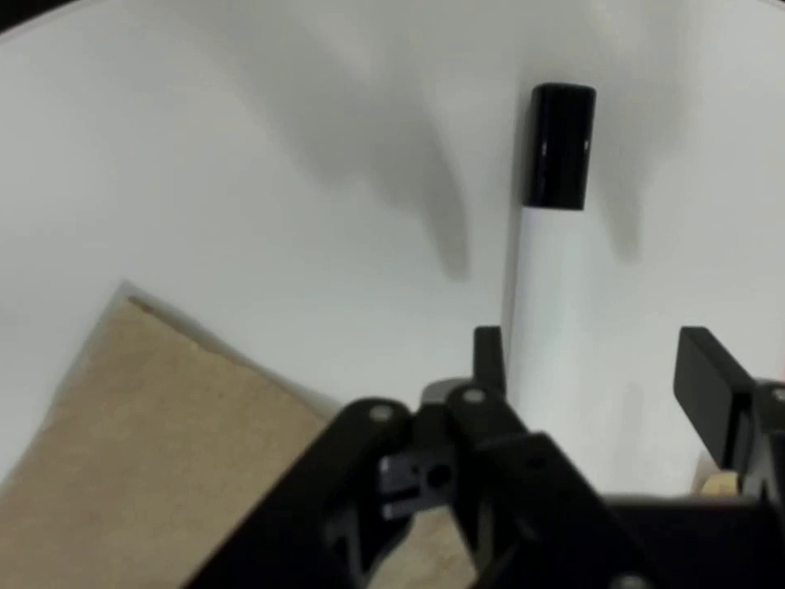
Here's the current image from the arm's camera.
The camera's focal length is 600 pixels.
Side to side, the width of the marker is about 0.021 metres.
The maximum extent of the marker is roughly 0.103 metres.
